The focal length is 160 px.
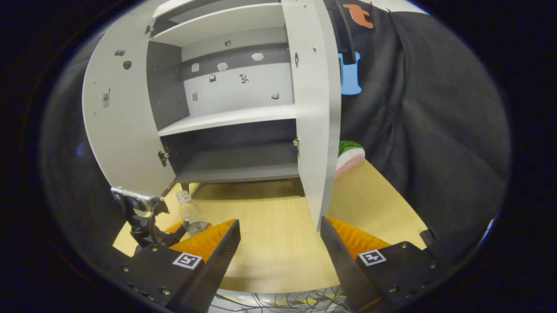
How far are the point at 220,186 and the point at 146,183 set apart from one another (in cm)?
34.8

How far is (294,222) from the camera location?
0.459m

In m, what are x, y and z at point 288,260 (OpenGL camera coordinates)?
(0.027, -0.318, -0.335)

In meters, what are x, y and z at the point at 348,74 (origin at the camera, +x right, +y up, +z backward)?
(0.340, 0.451, -0.611)

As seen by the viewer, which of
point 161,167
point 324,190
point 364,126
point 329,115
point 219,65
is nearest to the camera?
point 329,115

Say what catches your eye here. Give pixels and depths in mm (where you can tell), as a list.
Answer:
- watermelon-slice toy (351, 156): 552 mm
- bottle (190, 216)

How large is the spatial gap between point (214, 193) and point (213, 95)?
492 millimetres

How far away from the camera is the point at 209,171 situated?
0.566 metres

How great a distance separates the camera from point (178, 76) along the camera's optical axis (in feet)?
1.700

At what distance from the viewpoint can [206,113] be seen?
65.1cm

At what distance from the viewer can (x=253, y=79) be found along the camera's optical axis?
59.6 cm

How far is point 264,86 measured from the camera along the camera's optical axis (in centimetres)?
61.4

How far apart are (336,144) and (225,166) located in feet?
1.637

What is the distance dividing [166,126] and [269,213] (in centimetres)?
53.2

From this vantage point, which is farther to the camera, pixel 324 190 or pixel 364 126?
pixel 364 126

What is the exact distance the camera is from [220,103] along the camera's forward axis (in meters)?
0.636

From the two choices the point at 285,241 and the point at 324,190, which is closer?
the point at 324,190

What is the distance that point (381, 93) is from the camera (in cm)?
62.7
